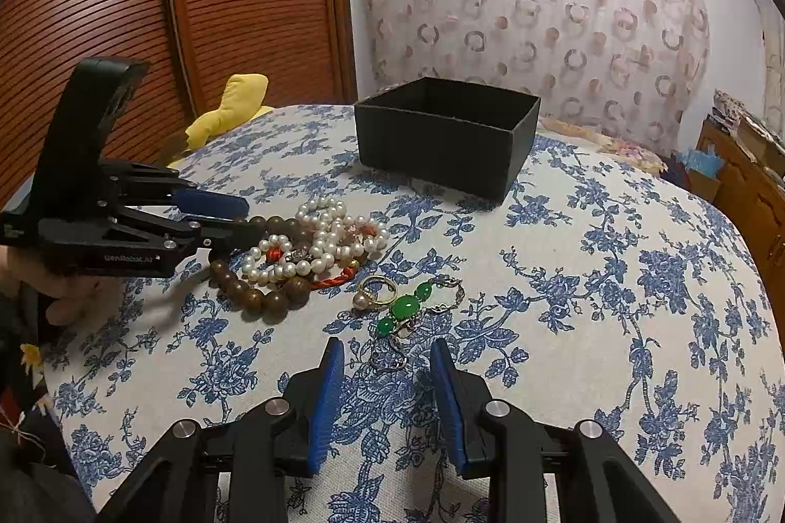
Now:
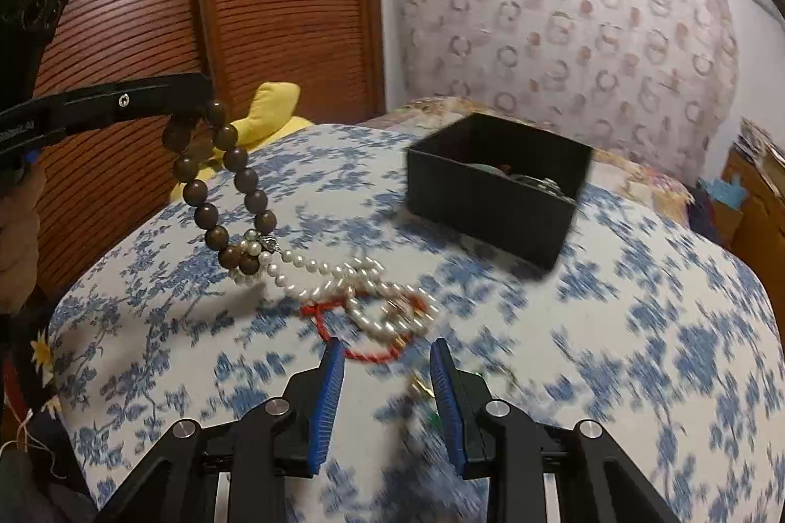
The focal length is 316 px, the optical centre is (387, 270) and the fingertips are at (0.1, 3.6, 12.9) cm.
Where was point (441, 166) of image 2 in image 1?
[385, 115]
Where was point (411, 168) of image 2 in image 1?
[359, 122]
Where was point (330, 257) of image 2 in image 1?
[289, 206]
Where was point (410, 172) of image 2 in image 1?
[358, 125]
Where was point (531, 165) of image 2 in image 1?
[480, 117]
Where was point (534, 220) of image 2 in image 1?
[476, 155]
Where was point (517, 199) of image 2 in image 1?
[459, 137]
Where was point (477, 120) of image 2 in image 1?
[428, 84]
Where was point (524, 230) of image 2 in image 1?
[468, 165]
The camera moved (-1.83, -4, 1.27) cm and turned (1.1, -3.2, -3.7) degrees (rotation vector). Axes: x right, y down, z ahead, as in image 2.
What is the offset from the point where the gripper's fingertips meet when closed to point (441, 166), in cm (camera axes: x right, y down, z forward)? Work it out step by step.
Match in image 1: (385, 115)
Lens distortion: too large to triangulate
Depth by eye: about 20.7 cm
Right of the camera: about 3.7 cm
Down from the camera: about -7.2 cm
From the fingertips = (right, down, depth) - fingertips = (3.7, -7.2, 20.7) - (0.1, 3.6, 12.9) = (3.6, -10.8, 7.8) cm
Between the fingers? no
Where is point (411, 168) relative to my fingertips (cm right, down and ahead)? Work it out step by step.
Match in image 1: (359, 122)
Lens distortion: too large to triangulate
Depth by eye: about 22.6 cm
Right of the camera: about 1.8 cm
Down from the camera: about -7.6 cm
From the fingertips = (right, down, depth) - fingertips = (1.8, -7.6, 22.6) - (0.1, 3.6, 12.9) = (1.7, -11.2, 9.7) cm
Between the fingers? no
